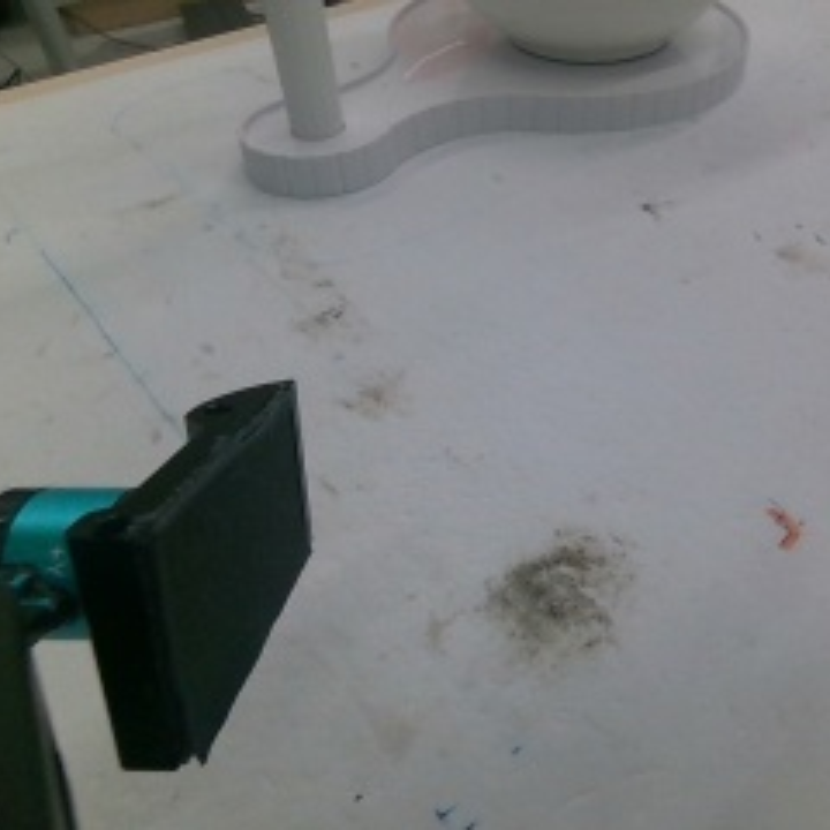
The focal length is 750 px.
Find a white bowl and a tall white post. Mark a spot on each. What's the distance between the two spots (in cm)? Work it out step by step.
White bowl: pixel (572, 39), depth ~ 30.3 cm
Tall white post: pixel (302, 43), depth ~ 25.3 cm
Difference across the image ~ 9.8 cm
Depth difference = 30.3 - 25.3 = 5.0 cm
Total distance = sqrt(difference across the image**2 + depth difference**2) = sqrt(9.8**2 + 5.0**2) = 11.0 cm
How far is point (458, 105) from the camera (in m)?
0.297
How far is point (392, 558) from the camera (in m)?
0.164
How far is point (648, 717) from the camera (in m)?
0.140
